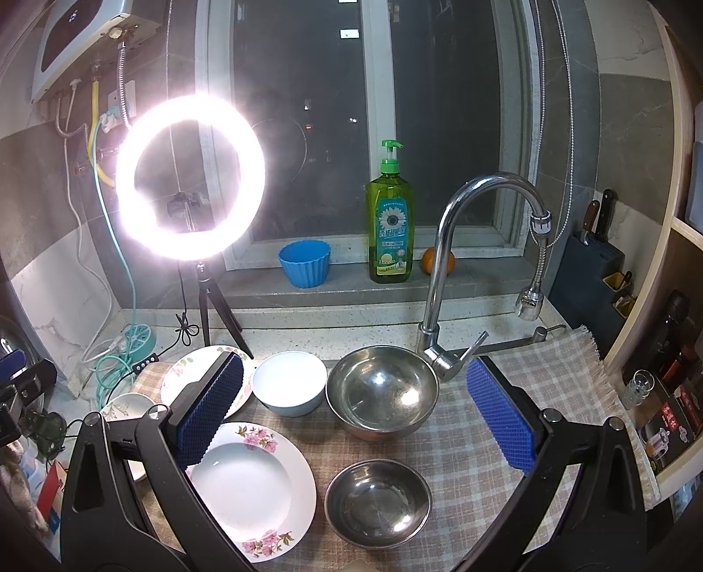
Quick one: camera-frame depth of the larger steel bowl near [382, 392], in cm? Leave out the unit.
36.1
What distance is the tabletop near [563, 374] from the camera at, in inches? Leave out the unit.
14.4
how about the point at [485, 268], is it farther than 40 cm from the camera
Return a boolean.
True
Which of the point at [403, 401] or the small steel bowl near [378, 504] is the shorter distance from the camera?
small steel bowl near [378, 504]
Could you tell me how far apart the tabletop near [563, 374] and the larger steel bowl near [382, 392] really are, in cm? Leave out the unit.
34.6
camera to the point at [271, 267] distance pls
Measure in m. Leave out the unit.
0.651
